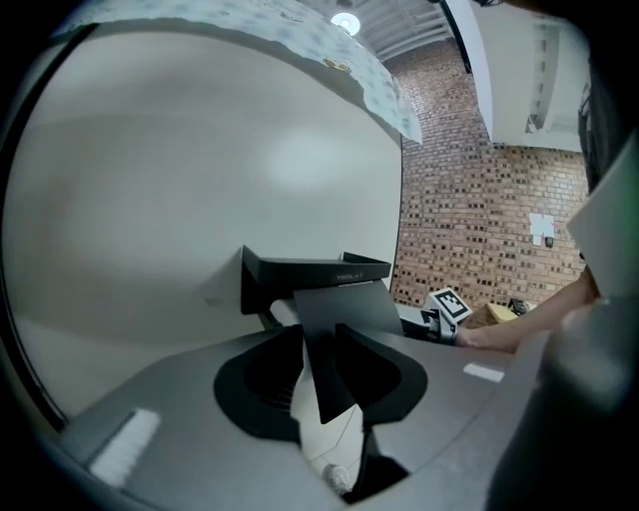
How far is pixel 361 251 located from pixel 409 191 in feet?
7.63

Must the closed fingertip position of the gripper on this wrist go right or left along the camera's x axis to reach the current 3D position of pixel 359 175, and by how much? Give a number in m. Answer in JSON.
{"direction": "right", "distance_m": 0.077}

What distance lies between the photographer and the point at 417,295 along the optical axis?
2.06m

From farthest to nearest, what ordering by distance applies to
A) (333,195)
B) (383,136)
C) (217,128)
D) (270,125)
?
(383,136), (333,195), (270,125), (217,128)

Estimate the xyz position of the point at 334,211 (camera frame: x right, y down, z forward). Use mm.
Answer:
(27, -77, 266)

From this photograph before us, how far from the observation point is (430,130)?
1.63m

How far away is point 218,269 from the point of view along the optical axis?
6.69 inches

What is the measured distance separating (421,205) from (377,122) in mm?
2106

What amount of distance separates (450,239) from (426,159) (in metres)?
1.23

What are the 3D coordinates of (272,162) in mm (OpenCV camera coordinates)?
(-68, -130, 189)

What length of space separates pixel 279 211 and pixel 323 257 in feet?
0.37

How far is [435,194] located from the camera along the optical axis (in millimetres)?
1738

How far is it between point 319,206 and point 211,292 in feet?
0.68

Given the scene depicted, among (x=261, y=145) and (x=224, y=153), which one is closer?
(x=224, y=153)

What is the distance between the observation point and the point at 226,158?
6.06 inches

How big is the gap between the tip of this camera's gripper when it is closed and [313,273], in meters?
0.04

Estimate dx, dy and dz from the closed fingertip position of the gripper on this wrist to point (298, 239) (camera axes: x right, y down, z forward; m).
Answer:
(-0.042, -0.076, 0.121)

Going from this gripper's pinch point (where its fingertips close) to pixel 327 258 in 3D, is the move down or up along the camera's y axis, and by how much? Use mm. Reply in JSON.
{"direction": "up", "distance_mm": 44}

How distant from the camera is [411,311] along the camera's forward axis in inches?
7.69

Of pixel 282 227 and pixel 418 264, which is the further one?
pixel 418 264

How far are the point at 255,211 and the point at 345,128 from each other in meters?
0.26

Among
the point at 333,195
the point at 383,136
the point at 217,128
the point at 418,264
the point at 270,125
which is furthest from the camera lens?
the point at 418,264

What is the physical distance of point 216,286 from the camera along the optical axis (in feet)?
0.56

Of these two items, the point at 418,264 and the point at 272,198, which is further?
the point at 418,264

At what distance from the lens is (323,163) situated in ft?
0.79

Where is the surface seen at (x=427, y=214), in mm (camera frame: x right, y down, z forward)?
(1547, -570, 1859)

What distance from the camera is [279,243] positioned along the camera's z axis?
0.21 meters
